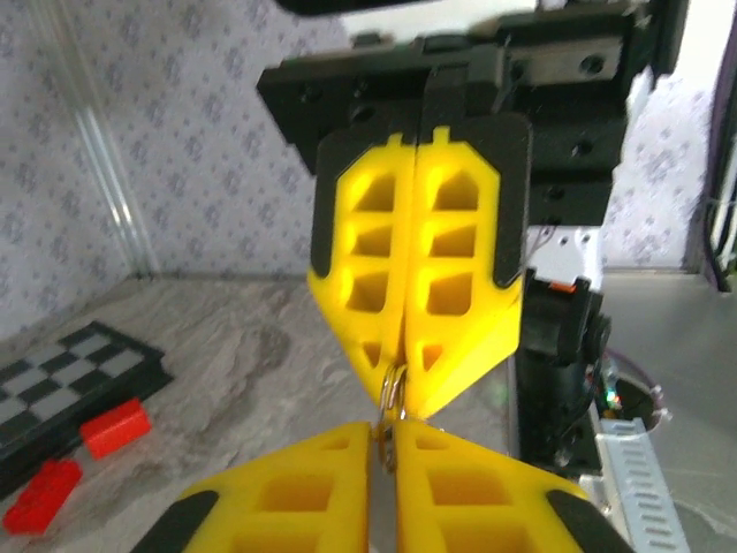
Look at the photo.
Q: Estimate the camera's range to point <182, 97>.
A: 30.2in.
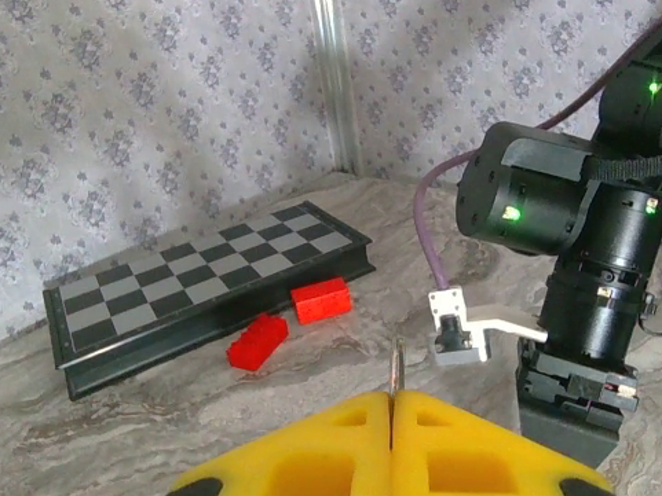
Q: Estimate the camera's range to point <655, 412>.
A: 16.3in.
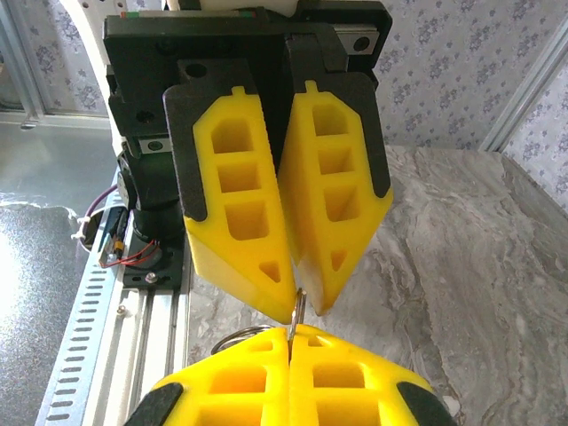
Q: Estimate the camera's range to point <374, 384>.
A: 2.5in.
